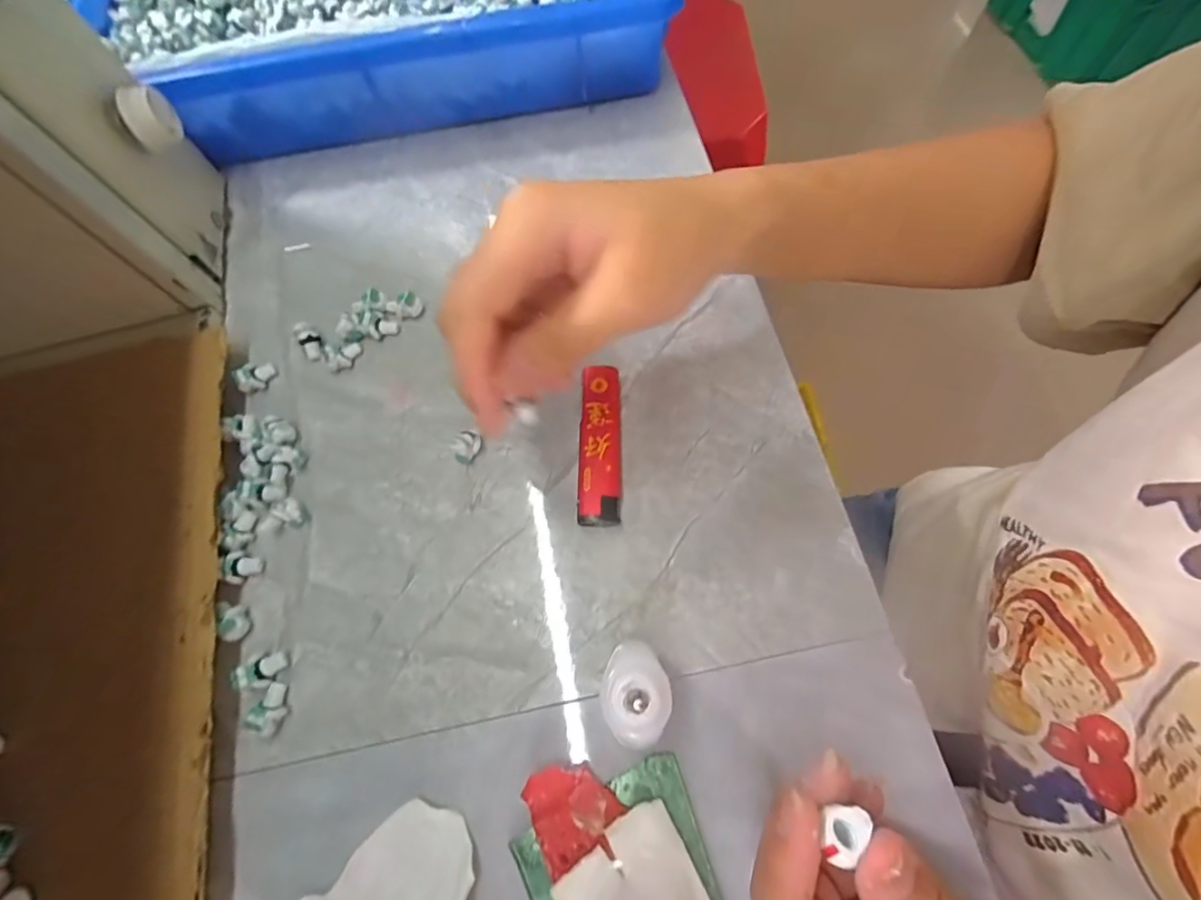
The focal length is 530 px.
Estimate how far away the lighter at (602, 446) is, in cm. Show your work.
Endpoints: (601, 365), (600, 526)
Physical size ≈ 7.6 cm
Size in pixels = √((601 - 600)² + (526 - 365)²) = 161 px
Depth = focal length · physical size / size in pixels = 530 · 7.6 / 161 = 25.0 cm
